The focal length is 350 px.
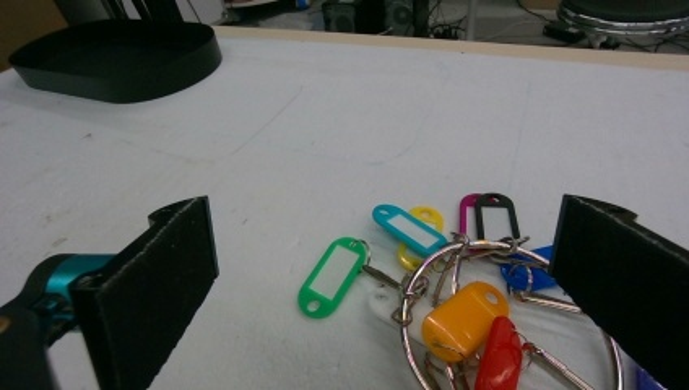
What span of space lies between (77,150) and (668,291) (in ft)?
1.317

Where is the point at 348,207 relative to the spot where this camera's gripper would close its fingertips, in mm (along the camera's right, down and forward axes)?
(-6, 2, 117)

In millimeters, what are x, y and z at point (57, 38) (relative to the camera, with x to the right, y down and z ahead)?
(-417, -228, 510)

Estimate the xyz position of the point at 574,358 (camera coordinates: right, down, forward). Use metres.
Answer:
(0.099, 0.070, 0.150)

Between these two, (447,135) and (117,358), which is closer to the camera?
(117,358)

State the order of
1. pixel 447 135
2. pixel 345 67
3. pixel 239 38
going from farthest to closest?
pixel 239 38, pixel 345 67, pixel 447 135

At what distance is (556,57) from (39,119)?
537 millimetres

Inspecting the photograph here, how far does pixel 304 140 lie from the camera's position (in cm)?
28.9

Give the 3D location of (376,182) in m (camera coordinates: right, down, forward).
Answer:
(0.022, -0.008, 0.243)

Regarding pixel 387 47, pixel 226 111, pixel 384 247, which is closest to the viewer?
pixel 384 247

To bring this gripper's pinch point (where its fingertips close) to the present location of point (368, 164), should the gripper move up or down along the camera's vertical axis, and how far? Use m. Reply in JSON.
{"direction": "up", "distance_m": 0.028}

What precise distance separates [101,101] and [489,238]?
41.9 cm

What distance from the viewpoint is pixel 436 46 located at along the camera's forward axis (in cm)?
39.2

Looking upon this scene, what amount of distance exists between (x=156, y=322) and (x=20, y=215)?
0.284 m

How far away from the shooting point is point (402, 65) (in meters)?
0.367

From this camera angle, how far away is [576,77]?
0.311m

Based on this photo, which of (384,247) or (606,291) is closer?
(606,291)

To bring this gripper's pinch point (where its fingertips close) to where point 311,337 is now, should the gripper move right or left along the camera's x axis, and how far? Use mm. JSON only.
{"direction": "left", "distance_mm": 25}

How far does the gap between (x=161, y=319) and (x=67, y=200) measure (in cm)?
26.6

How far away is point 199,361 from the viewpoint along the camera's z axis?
167 millimetres

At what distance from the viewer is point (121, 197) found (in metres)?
0.263

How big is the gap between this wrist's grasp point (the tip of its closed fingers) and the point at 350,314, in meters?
0.083

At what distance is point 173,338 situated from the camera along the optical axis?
0.236 feet

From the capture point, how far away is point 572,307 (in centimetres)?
16.0

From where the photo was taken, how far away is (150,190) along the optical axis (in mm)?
264

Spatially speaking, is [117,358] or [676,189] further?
[676,189]

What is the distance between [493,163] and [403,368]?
154 millimetres
